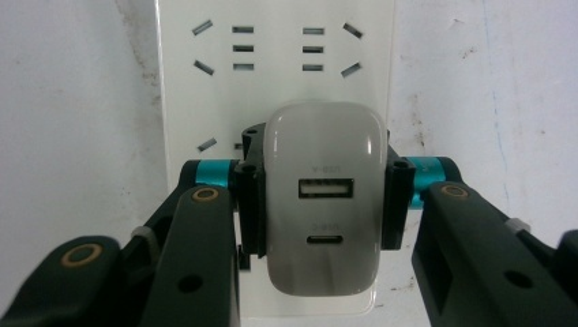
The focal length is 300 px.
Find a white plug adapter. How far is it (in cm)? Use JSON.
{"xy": [326, 136], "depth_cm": 6.0}
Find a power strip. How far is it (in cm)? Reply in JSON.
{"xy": [258, 55], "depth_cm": 10.7}
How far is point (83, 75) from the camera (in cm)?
13.4
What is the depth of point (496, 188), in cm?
15.2
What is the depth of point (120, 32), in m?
0.13
